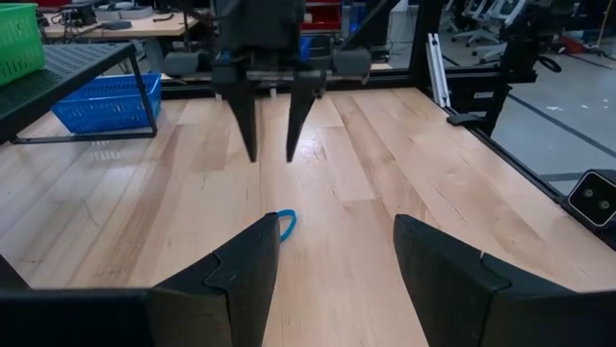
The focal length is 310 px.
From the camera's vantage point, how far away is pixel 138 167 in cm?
41.9

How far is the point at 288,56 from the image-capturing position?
0.26 meters

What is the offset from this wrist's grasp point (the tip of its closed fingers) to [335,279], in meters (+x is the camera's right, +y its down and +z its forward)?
(0.012, 0.070, 0.162)

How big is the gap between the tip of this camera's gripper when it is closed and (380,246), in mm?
206

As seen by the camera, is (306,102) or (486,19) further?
(486,19)

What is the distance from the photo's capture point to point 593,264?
0.924 ft

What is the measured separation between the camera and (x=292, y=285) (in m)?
0.27

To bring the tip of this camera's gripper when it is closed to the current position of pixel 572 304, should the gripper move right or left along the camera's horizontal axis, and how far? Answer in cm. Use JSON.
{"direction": "right", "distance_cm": 2.6}

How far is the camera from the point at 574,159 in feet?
6.66

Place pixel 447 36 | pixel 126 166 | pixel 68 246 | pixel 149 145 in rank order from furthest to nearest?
pixel 447 36, pixel 149 145, pixel 126 166, pixel 68 246

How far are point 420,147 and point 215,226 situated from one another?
12.09 inches

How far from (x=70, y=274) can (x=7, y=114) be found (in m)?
0.14

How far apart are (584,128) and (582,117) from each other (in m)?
0.23

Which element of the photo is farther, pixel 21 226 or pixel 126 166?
pixel 126 166

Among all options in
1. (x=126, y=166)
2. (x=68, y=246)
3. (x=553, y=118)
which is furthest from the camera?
(x=553, y=118)

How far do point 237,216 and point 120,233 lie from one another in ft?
0.39

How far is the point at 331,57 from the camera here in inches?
10.34

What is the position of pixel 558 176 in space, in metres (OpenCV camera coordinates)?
(1.508, 0.003, 1.871)

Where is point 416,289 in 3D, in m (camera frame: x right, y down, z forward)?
(0.030, 0.032, 0.089)

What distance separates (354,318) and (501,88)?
0.68 meters

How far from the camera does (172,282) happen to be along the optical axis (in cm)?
6.2

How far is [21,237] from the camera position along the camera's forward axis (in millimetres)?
313

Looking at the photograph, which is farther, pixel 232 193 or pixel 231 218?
pixel 232 193

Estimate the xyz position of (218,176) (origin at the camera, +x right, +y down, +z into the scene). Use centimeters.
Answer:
(-11.7, 0.1, 39.8)

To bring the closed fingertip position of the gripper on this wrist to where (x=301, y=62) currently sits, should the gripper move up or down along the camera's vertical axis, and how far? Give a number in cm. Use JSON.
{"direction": "up", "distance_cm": 11.6}

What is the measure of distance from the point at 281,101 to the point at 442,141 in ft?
0.99

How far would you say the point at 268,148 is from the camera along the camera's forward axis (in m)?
0.46
